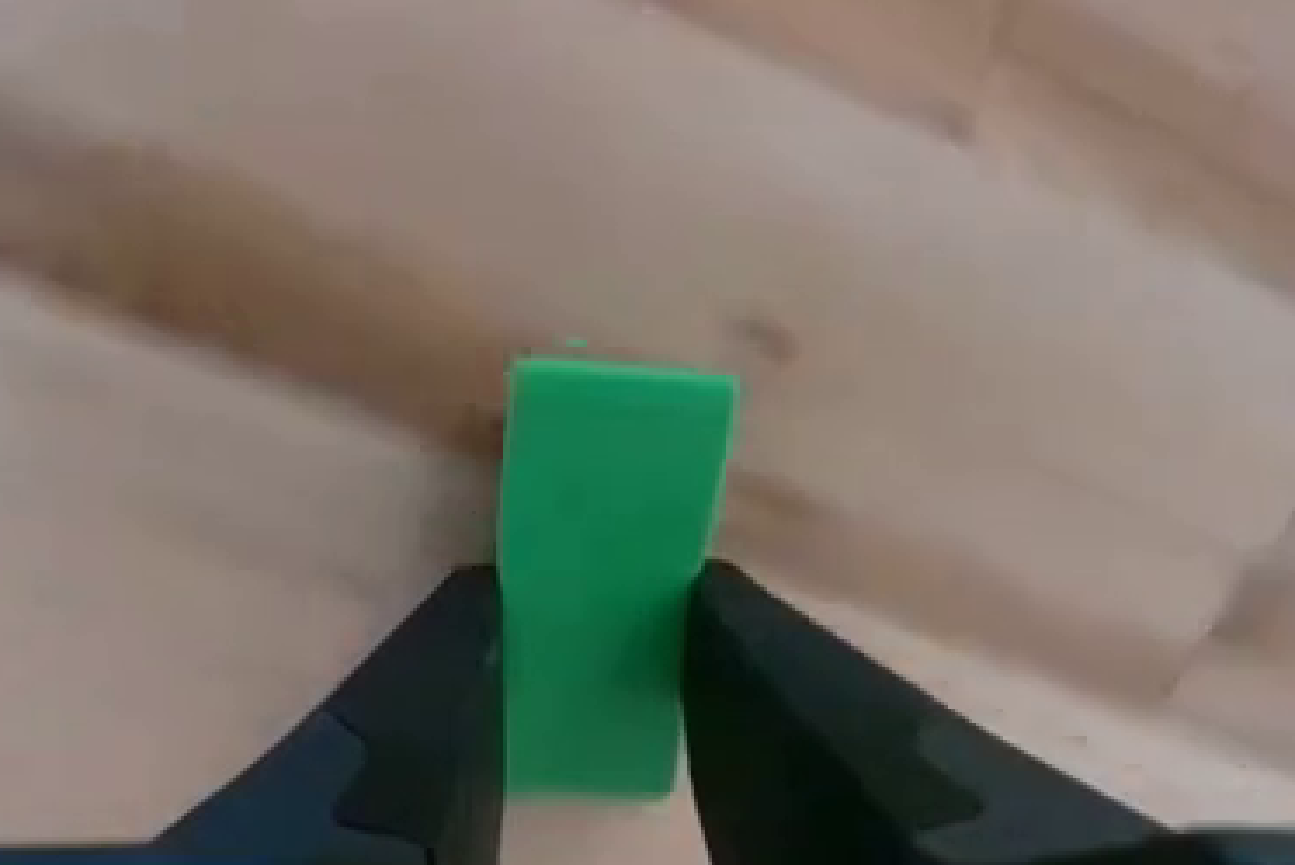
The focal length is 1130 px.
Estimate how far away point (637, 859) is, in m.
0.125
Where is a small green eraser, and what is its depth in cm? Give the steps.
Location: (612, 536)
Opposite edges: (499, 573), (689, 591)
Apparent size = √((689 - 499)² + (591 - 573)²) = 191 px
True size ≈ 1.7 cm
Distance = focal length × true size / apparent size = 1130 × 1.7 / 191 = 10.1 cm
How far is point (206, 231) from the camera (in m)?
0.102
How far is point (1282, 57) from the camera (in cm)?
9.6
